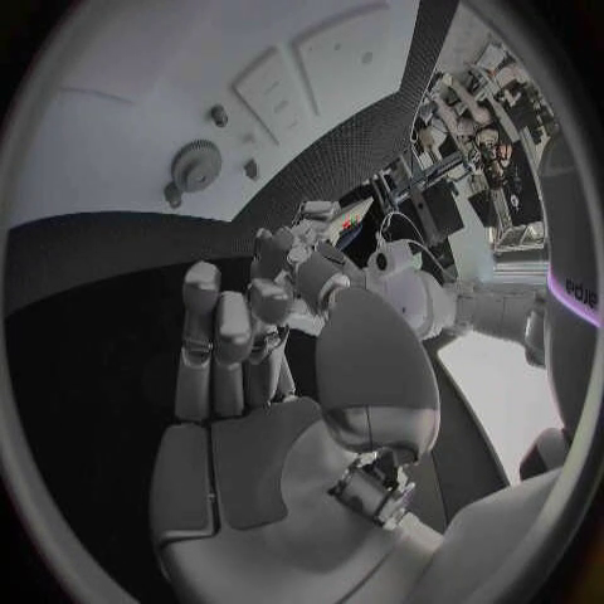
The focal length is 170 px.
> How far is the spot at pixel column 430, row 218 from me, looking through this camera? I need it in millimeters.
849 mm
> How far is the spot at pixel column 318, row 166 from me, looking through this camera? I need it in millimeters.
327 mm
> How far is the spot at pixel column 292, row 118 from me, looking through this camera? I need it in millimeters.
171 mm
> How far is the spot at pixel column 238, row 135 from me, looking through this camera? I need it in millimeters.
157 mm
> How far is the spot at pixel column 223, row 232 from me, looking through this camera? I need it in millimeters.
353 mm
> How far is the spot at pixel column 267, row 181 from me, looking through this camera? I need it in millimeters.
280 mm
